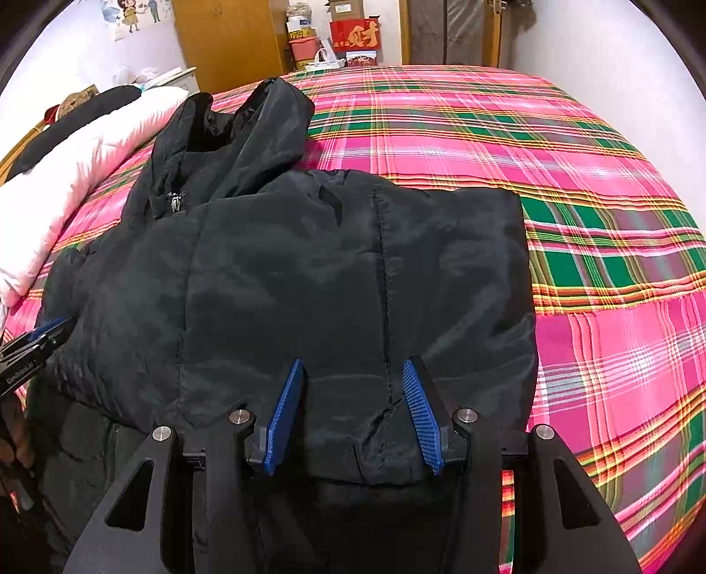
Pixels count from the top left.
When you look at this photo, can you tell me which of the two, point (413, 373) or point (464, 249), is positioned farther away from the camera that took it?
point (464, 249)
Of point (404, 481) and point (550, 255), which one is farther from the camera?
point (550, 255)
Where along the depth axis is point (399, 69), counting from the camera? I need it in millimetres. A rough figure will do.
~625 millimetres
